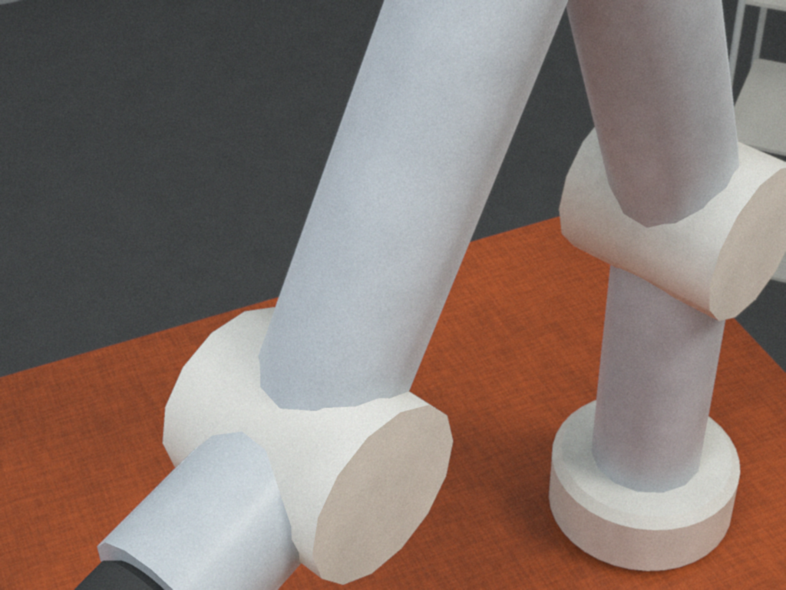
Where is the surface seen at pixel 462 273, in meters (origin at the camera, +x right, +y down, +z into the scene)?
(0.038, -0.012, 0.794)

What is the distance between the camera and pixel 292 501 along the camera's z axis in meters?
0.43

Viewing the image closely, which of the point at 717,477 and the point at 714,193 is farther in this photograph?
the point at 717,477

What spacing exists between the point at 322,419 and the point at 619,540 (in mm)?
236

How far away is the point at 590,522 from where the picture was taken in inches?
24.62

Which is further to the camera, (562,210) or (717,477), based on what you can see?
(717,477)

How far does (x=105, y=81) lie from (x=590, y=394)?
2147 mm

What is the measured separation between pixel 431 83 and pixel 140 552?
0.515 ft

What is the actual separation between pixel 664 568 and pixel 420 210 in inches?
11.34

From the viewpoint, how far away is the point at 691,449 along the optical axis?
61.2 centimetres

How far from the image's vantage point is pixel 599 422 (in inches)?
24.52

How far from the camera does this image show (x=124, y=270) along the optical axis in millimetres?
2288

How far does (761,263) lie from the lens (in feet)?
1.80

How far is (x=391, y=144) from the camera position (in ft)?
1.31

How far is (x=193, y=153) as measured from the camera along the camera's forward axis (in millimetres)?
2532

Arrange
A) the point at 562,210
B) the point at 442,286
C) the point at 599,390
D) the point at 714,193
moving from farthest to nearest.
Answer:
the point at 599,390
the point at 562,210
the point at 714,193
the point at 442,286

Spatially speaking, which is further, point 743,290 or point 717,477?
point 717,477

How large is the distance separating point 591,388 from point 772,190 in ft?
0.72

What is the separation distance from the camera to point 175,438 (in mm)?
458

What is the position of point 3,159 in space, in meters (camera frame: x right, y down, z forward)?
(-0.683, -0.237, 2.528)

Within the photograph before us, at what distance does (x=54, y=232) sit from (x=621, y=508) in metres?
1.88

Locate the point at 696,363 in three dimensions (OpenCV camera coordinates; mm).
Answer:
(122, 27, 577)

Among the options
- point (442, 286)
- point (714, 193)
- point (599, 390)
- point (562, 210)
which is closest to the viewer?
point (442, 286)
